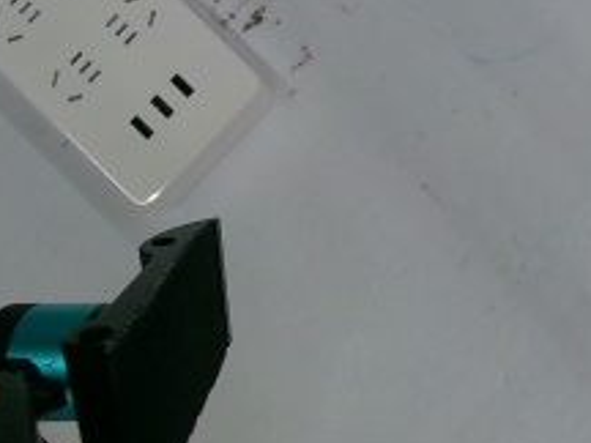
does the surface at (157, 414) sit further than 0.2 m away from the lens
Answer yes or no. No
Please report the distance between the lens and the surface at (411, 1). (Unit: metres) Roughly is fine. Use a full sentence. The surface at (411, 1) is at a depth of 0.30 m.
Camera-to-surface at (274, 206) range, in metres? Roughly is fine. Use a full sentence. The depth of the surface at (274, 206) is 0.31 m.
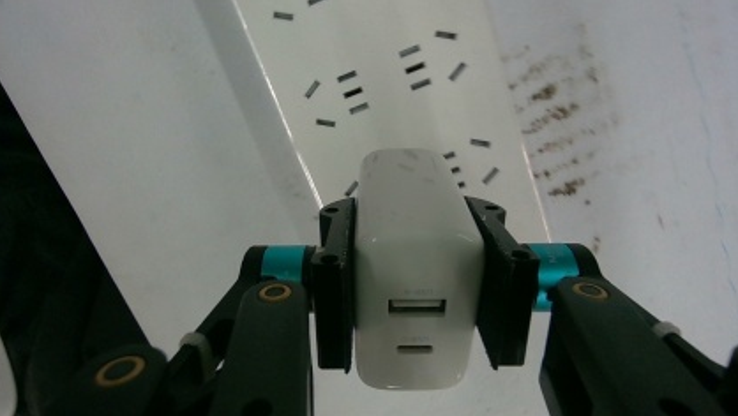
does the surface at (668, 281) sit further than 0.09 m away from the lens
Answer yes or no. Yes
Please report the distance between the lens and the surface at (331, 388). (Unit: metres) Roughly is fine. Use a full sentence. The surface at (331, 388) is at a depth of 0.22 m.
Camera-to-surface at (481, 97) range, in metres? Roughly is fine. Use a full sentence. The depth of the surface at (481, 97) is 0.14 m.
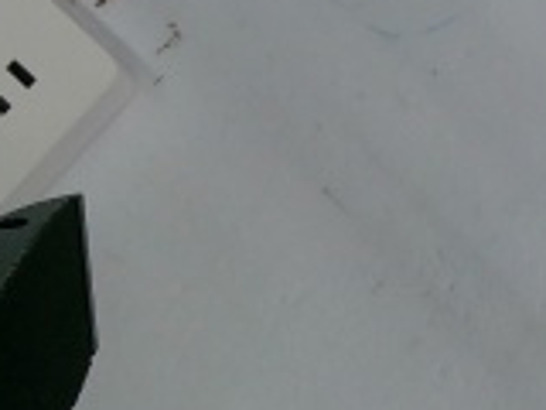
does the surface at (206, 268) sit further than 0.68 m away from the lens
Answer yes or no. No
Please report the distance between the lens and the surface at (69, 162). (Unit: metres) Roughly is fine. Use a full sentence. The surface at (69, 162) is at a depth of 0.30 m.
Camera-to-surface at (339, 134) range, in metres? Roughly is fine. Use a full sentence. The depth of the surface at (339, 134) is 0.31 m.
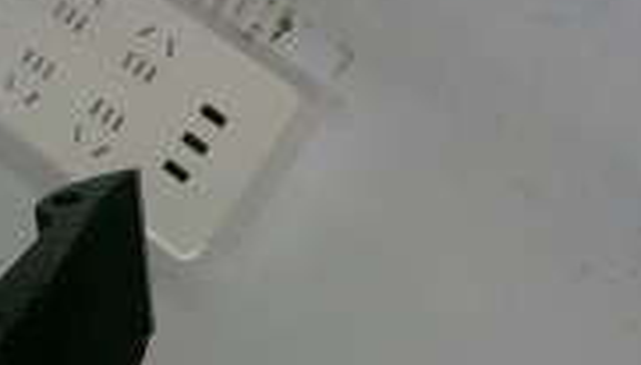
does the surface at (154, 225) sit further than 0.2 m away from the lens
Answer yes or no. Yes
Please report the distance between the lens and the surface at (239, 51). (Unit: metres) Roughly is fine. Use a full sentence. The surface at (239, 51) is at a depth of 0.32 m.
Camera-to-surface at (292, 122) range, in metres? Roughly is fine. Use a full sentence. The depth of the surface at (292, 122) is 0.32 m.
